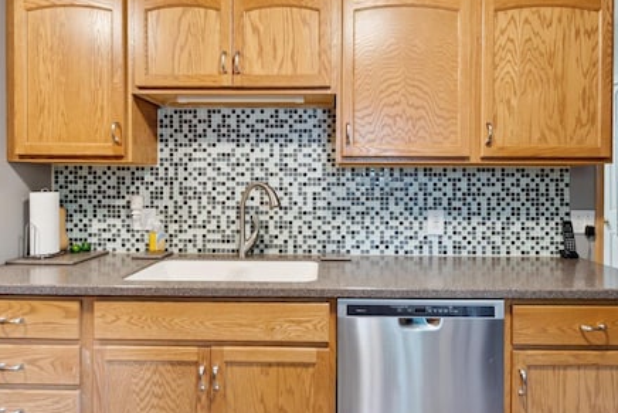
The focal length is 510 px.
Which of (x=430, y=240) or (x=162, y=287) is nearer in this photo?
(x=162, y=287)

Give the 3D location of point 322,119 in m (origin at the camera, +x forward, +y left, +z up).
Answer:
(2.47, -0.07, 0.42)

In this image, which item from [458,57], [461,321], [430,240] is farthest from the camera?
[430,240]

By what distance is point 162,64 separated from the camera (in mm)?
2152

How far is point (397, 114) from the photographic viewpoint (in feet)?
6.90

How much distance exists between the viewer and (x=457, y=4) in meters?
2.07

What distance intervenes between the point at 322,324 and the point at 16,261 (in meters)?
1.36

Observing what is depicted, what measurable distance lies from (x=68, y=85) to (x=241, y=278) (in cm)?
112

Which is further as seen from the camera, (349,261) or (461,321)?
(349,261)

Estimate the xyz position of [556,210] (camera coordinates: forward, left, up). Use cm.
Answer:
(245, -120, -2)

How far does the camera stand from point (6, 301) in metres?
1.85

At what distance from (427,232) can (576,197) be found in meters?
0.74

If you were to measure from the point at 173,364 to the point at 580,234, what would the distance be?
6.33ft

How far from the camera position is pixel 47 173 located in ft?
8.29

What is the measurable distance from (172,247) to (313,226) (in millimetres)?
704

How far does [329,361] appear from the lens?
180 centimetres

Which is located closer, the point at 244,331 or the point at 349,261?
the point at 244,331

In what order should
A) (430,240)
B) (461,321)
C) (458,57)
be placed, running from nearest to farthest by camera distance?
(461,321), (458,57), (430,240)

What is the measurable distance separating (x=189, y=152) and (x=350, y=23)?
100 centimetres

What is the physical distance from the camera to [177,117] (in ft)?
8.24

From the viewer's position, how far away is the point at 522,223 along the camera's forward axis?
245 centimetres

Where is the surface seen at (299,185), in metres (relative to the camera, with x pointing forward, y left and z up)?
(2.49, 0.04, 0.10)

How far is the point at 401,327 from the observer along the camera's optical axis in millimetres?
1771
